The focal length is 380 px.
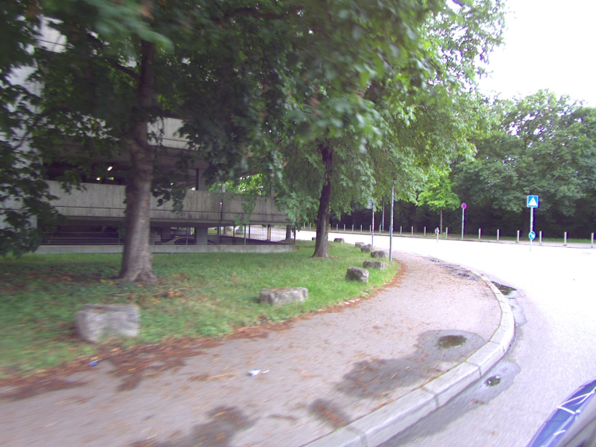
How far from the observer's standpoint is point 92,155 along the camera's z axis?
31.1ft

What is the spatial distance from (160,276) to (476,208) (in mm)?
45170

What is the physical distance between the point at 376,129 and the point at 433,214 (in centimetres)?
5042

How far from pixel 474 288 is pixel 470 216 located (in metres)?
41.0

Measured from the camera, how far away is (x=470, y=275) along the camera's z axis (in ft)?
36.3

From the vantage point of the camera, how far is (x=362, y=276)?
26.5ft

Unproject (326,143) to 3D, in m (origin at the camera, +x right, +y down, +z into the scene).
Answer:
(0.77, -2.16, 10.61)

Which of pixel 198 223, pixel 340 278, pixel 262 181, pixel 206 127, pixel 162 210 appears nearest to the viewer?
pixel 206 127

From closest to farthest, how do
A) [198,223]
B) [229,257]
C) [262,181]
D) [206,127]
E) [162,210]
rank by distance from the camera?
[206,127] < [262,181] < [229,257] < [162,210] < [198,223]

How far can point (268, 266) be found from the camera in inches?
397

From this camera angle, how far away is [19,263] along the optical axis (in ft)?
25.8

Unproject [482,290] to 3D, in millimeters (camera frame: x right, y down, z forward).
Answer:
(3984, 1395, 8563)

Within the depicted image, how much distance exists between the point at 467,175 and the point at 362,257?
991 inches

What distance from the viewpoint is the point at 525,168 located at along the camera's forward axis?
1356 inches

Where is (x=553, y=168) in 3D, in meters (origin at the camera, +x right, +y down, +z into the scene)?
(20.15, -4.18, 31.67)

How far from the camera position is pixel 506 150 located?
3381 centimetres

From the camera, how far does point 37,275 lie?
22.4 feet

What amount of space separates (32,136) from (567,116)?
3794 cm

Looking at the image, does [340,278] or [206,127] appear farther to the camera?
[340,278]

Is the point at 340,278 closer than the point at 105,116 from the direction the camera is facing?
No

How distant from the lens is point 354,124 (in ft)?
10.5

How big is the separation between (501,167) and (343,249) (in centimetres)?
2179

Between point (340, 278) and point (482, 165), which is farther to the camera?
point (482, 165)
